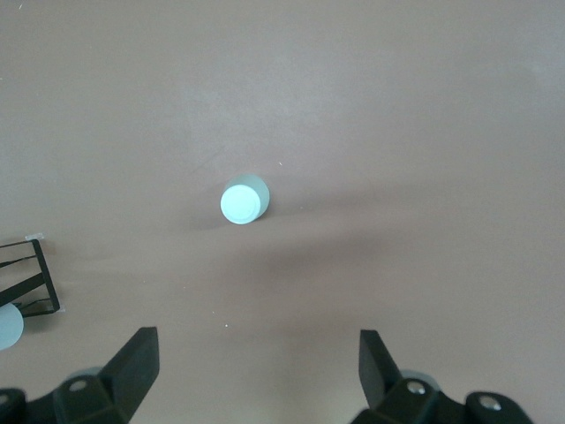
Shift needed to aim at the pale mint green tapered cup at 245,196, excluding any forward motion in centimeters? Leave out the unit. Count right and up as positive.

(-4.0, 4.6)

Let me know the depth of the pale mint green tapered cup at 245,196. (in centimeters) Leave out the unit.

47.7

